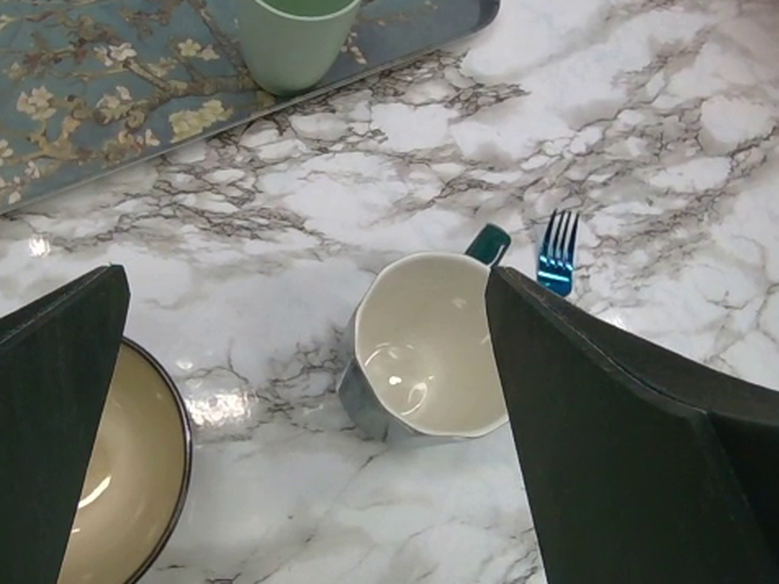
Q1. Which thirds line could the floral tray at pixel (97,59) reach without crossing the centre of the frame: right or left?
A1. left

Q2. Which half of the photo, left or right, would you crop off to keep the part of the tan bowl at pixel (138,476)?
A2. right

